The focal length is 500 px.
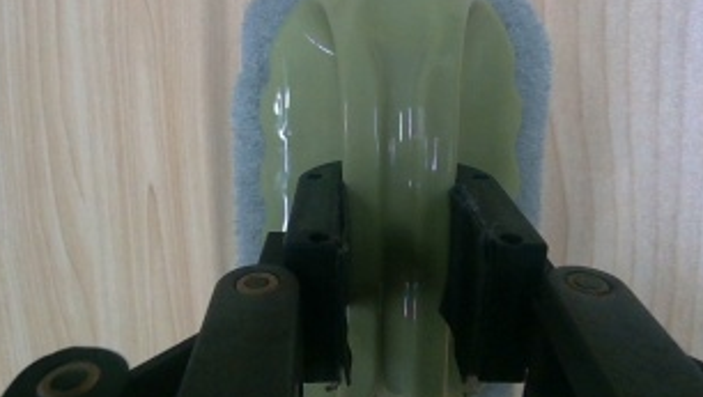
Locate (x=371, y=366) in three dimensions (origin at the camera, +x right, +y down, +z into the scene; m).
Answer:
(0.004, 0.033, 0.098)

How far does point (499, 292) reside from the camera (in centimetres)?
7.8

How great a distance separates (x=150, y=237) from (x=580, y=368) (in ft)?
0.679

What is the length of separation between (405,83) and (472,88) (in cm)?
2.4

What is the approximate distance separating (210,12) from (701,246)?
18.8 cm

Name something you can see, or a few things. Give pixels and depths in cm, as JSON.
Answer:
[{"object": "pale green plastic scrubber", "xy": [400, 53], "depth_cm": 9.4}]

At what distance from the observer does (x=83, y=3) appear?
0.224m

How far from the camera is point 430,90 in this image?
0.094 m

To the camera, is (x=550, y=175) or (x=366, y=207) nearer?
(x=366, y=207)

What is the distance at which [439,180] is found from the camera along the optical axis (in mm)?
95

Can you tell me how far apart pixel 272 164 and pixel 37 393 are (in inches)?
2.74

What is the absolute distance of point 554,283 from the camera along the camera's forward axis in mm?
73

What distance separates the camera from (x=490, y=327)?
8.0cm

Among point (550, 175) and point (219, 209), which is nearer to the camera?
point (550, 175)

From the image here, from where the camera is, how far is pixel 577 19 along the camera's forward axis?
0.146 meters

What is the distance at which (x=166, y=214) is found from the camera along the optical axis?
8.78 inches

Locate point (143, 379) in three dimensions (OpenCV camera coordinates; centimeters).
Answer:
(-2.7, 2.3, 6.4)

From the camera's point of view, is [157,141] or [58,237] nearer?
[157,141]
